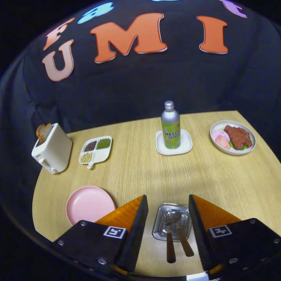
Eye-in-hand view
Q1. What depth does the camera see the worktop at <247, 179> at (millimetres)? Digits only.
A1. 273

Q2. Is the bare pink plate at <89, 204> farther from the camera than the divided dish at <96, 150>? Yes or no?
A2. No

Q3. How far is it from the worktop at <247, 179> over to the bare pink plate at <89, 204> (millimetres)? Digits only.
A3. 520

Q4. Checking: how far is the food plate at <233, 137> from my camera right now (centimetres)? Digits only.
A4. 38.6

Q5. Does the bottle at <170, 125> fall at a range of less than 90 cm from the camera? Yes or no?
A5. Yes

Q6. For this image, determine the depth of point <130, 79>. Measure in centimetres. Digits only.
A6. 58.4

